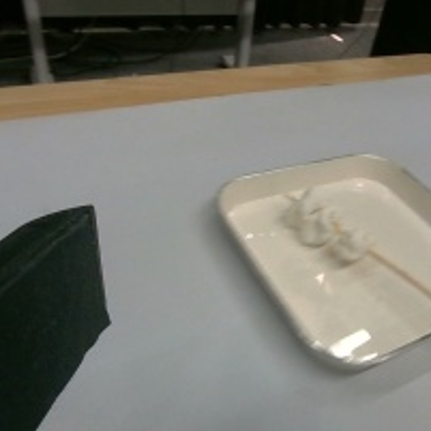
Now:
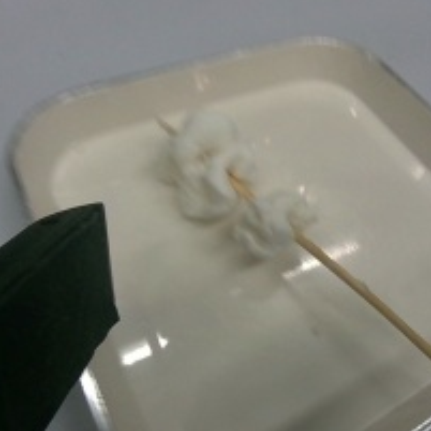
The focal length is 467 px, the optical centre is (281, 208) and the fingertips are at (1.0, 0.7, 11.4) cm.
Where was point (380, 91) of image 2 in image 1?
[401, 184]
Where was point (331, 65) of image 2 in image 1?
[372, 169]
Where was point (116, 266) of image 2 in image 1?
[269, 269]
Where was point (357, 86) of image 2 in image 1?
[387, 182]
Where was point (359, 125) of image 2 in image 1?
[390, 203]
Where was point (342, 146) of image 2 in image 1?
[383, 212]
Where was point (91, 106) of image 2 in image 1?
[251, 184]
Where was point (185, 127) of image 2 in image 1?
[303, 196]
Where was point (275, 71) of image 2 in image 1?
[344, 170]
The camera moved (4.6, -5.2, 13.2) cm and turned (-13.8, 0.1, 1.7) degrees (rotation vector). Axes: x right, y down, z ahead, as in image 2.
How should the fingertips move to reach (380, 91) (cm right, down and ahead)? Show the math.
Same point in image 1: (401, 184)
Lens distortion: small
With the camera's turn undone = (401, 184) rotated by (13.8, -0.1, -1.7) degrees = (403, 64)
Shift in y = 64 - 91 = -27 px
Pixels from centre = 64 - 208 = -144 px
Depth = (focal length × move down - pixels from centre × move ahead) / shift = (467 × (-5.2) - (-144) × 13.2) / (-27) = (-2428.4 - (-1900.8)) / (-27) = -527.6 / (-27) = 19.5 cm
Right of the camera = (x - centre x) × depth / focal length = (380 - 281) × 19.5 / 467 = 4.1 cm
Down from the camera = (y - centre y) × depth / focal length = (91 - 208) × 19.5 / 467 = -4.9 cm
From the fingertips = (right, down, depth) - fingertips = (4.1, -4.9, 19.5) - (1.0, 0.7, 11.4) = (3.1, -5.6, 8.1) cm
Between the fingers? no
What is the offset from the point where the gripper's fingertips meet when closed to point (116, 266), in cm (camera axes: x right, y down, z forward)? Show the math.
Same point in image 1: (269, 269)
Lens distortion: small
With the camera's turn undone = (269, 269) rotated by (13.8, -0.1, -1.7) degrees = (268, 156)
Shift in x = 268 - 116 = 152 px
Pixels from centre = 268 - 281 = -13 px
Depth = (focal length × move right - pixels from centre × move ahead) / shift = (467 × 4.6 - (-13) × 13.2) / 152 = (2148.2 - (-171.6)) / 152 = 2319.8 / 152 = 15.3 cm
Right of the camera = (x - centre x) × depth / focal length = (116 - 281) × 15.3 / 467 = -5.4 cm
Down from the camera = (y - centre y) × depth / focal length = (266 - 208) × 15.3 / 467 = 1.9 cm
From the fingertips = (right, down, depth) - fingertips = (-5.4, 1.9, 15.3) - (1.0, 0.7, 11.4) = (-6.4, 1.2, 3.9) cm
Between the fingers? no
